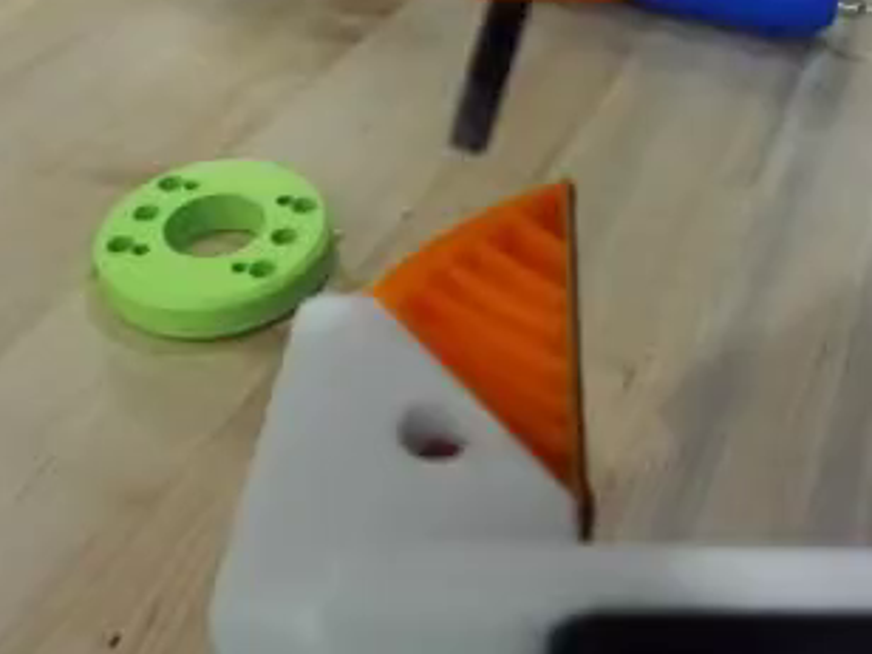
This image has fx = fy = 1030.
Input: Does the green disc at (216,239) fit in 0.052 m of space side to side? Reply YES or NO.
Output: NO
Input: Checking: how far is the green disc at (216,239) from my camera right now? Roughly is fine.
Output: 17 in
